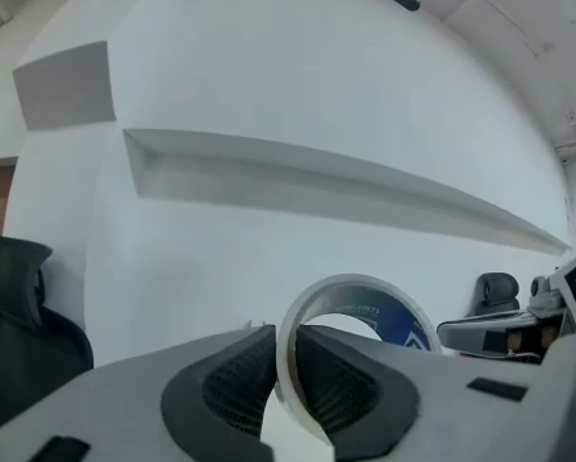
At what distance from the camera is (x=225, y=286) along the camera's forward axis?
22.18 inches

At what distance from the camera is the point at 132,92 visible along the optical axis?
37.4cm

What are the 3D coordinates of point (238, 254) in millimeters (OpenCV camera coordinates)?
(-147, 71, 581)

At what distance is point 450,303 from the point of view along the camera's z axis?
76.3cm

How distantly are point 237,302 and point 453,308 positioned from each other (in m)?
0.98

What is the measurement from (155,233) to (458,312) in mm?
1329

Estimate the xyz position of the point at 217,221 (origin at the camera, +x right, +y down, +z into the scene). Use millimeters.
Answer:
(-212, -28, 576)

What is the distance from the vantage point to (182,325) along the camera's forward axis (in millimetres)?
521

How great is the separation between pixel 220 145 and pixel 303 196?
30.1 centimetres

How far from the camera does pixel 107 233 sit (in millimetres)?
391

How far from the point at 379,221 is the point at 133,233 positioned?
32.75 inches

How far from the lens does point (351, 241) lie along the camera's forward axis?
26.37 inches

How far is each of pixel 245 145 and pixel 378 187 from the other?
51.3cm

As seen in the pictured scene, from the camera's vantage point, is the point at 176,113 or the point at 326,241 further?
the point at 326,241

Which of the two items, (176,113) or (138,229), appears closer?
(176,113)

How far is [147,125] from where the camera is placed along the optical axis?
0.40 meters

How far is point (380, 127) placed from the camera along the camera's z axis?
1.796ft

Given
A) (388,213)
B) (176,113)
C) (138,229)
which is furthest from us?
(388,213)

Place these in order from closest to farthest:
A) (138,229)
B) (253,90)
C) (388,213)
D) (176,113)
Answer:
(176,113), (253,90), (138,229), (388,213)

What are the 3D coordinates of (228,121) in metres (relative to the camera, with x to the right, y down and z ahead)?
(-0.148, -0.272, 0.444)

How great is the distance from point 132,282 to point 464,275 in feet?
4.59

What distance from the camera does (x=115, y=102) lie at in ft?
1.09

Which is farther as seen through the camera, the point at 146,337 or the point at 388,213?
the point at 388,213
